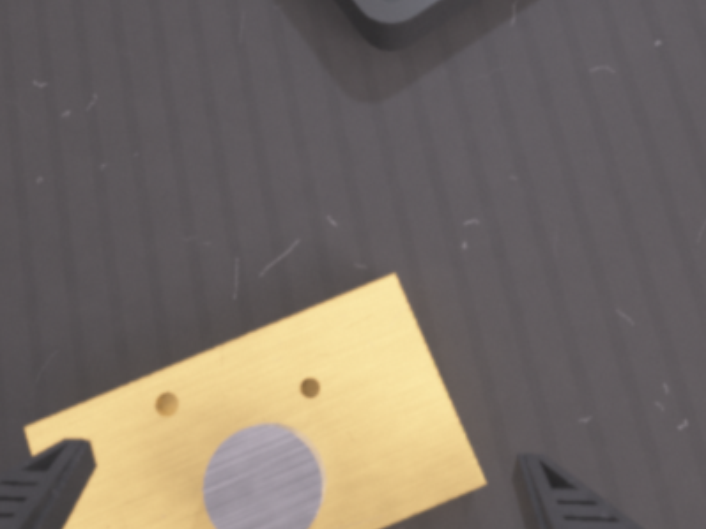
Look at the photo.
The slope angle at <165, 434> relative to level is 0°.
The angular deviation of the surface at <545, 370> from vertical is 90°.
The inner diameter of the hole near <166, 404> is 7 mm.
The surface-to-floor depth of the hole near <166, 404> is 5 mm.
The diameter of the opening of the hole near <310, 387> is 6 mm.
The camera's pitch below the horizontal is 78°.
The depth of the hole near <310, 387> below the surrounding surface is 10 mm.
